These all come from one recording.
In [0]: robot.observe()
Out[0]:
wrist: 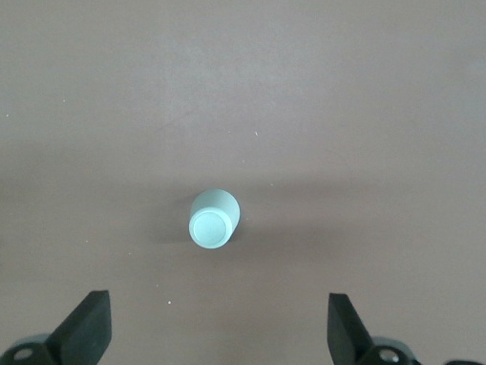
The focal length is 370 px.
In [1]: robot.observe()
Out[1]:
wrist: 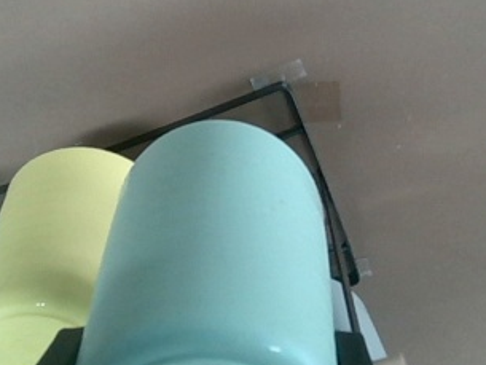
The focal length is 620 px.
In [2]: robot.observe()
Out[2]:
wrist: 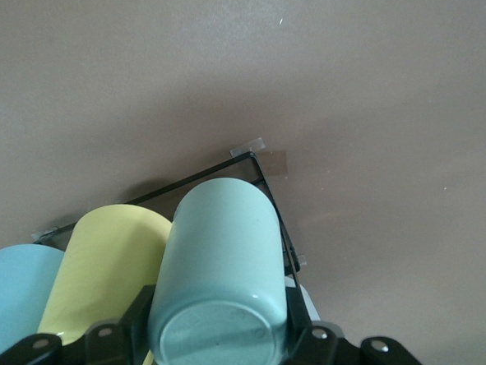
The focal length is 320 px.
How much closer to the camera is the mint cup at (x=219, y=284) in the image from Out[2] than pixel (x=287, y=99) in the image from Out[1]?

8.5 inches.

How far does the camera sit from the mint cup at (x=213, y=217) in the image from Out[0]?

19.0 inches.

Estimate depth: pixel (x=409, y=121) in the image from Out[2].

11.0 inches.

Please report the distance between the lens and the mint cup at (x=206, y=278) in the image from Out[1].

5.5 inches.

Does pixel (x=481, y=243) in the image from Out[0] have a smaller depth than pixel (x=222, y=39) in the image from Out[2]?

Nope.

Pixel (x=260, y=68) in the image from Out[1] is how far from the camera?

13.3 inches.

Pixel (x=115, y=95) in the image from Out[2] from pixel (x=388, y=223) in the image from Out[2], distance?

11.0 inches.

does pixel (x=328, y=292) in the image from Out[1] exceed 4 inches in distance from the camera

Yep.

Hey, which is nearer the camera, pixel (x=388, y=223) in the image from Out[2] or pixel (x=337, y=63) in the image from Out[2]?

Pixel (x=337, y=63) in the image from Out[2].

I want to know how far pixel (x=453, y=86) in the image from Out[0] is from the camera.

21.0 inches.

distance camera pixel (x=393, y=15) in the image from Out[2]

9.8 inches.

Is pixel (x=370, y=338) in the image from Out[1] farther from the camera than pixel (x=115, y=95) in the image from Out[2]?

Yep.

